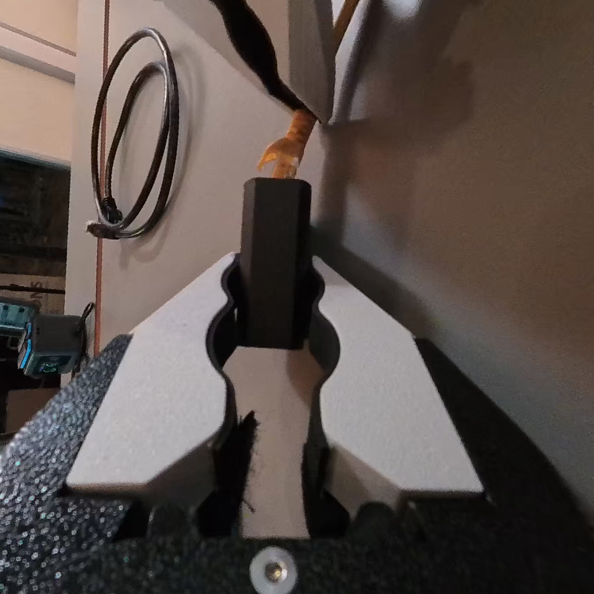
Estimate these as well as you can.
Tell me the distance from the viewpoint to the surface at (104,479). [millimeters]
61 millimeters.
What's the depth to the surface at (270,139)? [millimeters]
187 millimeters.
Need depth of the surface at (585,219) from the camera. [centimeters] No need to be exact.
9 centimeters.
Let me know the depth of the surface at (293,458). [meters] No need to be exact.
0.16 meters.
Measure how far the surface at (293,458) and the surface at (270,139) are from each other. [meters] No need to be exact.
0.14 meters.
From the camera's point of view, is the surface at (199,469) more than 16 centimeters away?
Nope.
